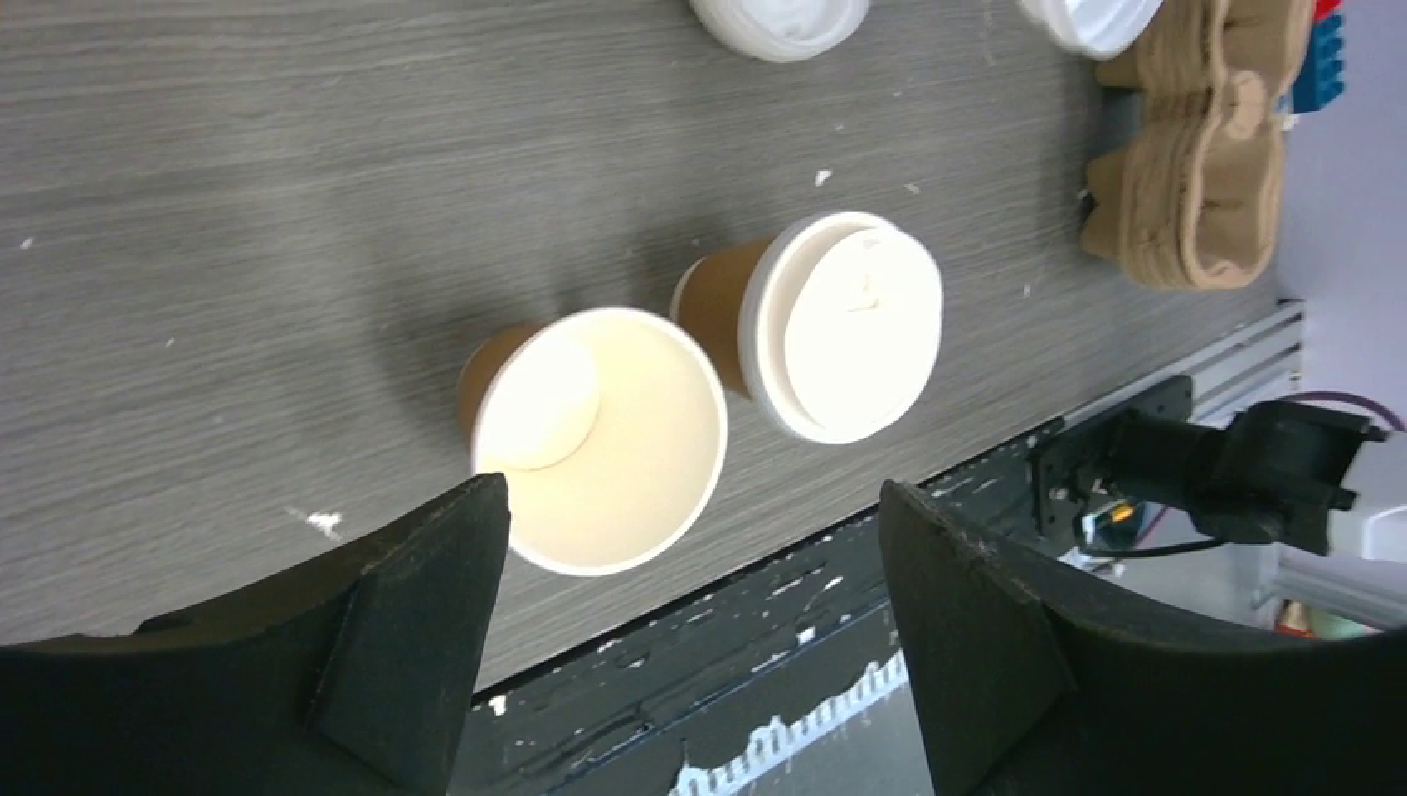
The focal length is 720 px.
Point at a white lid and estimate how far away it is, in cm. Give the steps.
Pixel: (778, 32)
Opposite edges: (709, 31), (853, 31)
Span in pixels = 853 − 709 = 144 px
True span ≈ 6.5 cm
Distance from the camera = focal length × true span ÷ span in pixels = 720 × 6.5 ÷ 144 = 32.5 cm
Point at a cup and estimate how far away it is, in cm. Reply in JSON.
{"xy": [808, 307], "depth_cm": 25.0}
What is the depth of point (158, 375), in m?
0.24
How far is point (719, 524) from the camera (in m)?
0.37
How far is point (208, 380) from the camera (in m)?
0.25
